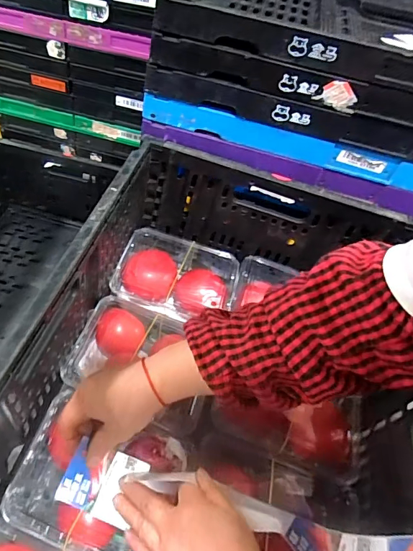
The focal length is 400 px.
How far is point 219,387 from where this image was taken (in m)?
0.363

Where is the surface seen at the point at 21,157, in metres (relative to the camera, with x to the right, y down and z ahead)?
(-0.424, -0.273, 0.841)

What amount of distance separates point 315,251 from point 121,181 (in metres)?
0.314

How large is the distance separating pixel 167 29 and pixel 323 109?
0.208 metres

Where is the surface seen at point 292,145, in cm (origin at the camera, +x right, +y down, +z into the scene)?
(11.0, -17.5, 52.6)

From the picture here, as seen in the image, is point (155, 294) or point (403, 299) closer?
point (403, 299)

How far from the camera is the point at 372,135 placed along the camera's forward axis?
1.629ft

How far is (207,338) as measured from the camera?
376mm

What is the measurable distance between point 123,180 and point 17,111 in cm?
50.2

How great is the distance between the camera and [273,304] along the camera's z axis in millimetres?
367

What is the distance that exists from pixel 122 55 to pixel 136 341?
19.72 inches

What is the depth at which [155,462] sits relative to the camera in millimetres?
456

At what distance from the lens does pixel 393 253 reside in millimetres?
334

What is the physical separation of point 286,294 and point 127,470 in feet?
0.821

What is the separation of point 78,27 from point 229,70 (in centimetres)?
36.1

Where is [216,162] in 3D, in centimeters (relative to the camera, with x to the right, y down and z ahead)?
(1.2, -15.7, 53.4)

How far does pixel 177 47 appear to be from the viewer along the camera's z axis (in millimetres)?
448

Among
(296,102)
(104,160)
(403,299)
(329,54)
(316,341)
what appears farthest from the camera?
(104,160)

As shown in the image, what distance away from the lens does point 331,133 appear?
0.503m

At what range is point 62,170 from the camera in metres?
0.868

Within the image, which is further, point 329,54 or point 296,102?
point 296,102

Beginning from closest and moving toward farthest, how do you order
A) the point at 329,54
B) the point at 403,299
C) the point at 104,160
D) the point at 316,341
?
the point at 403,299 < the point at 316,341 < the point at 329,54 < the point at 104,160

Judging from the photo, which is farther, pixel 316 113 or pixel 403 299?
pixel 316 113
